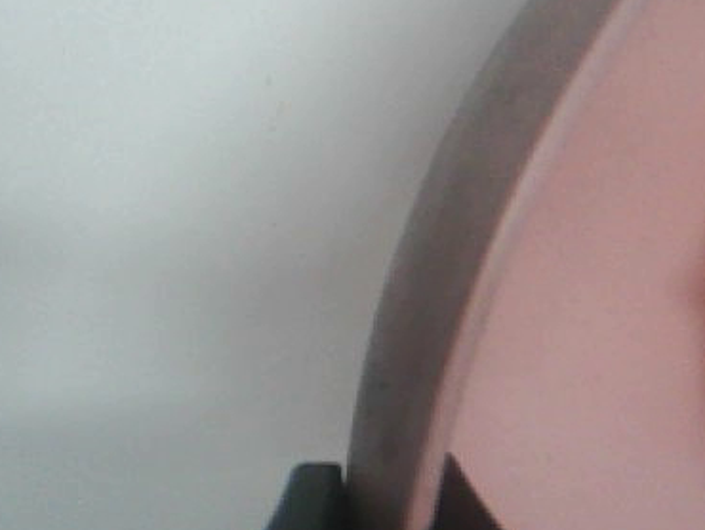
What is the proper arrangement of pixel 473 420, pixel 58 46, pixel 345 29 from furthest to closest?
pixel 345 29, pixel 58 46, pixel 473 420

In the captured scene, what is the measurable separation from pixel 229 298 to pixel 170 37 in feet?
0.176

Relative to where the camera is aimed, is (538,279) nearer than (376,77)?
Yes

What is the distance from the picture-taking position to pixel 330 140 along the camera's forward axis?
0.198 metres

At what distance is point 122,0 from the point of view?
0.557 ft

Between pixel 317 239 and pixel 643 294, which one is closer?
pixel 643 294

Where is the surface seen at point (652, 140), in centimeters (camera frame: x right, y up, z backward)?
(4.1, 1.7, -13.1)

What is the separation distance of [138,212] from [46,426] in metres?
0.045

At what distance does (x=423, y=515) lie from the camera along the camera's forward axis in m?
0.094

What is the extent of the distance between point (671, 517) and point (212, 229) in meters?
0.100

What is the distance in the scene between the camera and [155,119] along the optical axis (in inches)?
7.04

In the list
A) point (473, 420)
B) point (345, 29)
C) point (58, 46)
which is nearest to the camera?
point (473, 420)

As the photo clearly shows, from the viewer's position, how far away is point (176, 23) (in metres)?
0.176

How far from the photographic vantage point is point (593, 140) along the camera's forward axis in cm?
12.5

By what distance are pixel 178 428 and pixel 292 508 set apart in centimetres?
10.3

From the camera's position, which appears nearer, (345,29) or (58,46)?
(58,46)

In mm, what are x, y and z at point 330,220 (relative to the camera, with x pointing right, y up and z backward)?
(-5, 10, -203)

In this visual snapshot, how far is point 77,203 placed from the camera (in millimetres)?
175

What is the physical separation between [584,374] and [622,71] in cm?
4.2

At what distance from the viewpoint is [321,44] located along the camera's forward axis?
7.51 inches

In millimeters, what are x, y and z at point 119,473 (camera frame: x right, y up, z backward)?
(-48, -43, -194)

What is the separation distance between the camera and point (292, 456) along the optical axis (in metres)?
0.216
